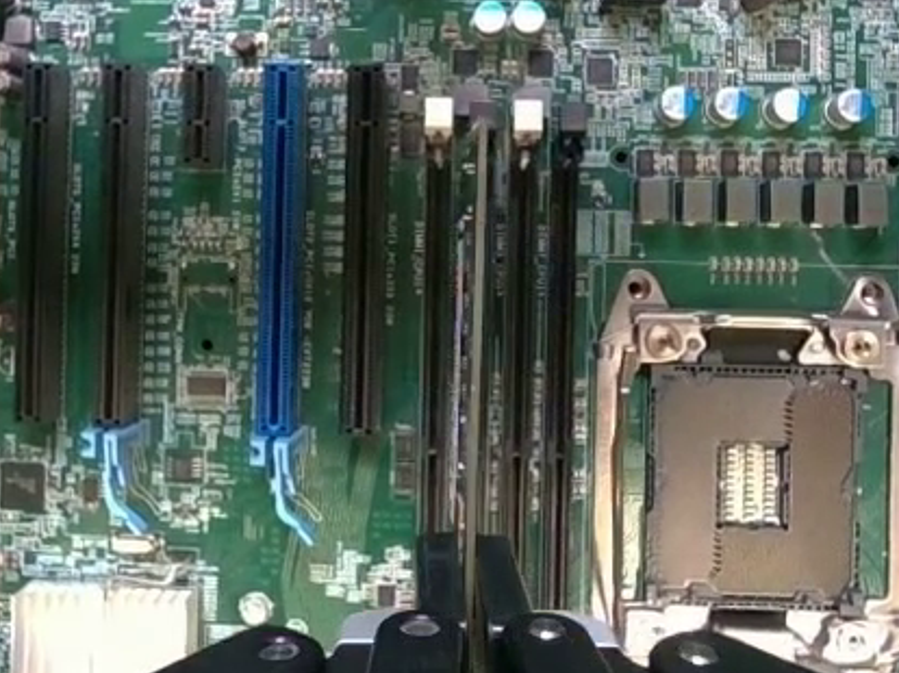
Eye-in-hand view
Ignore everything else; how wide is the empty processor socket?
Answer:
4.8 cm
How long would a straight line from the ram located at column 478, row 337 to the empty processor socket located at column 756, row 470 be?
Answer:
7.5 cm
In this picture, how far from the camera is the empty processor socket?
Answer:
20.8 cm
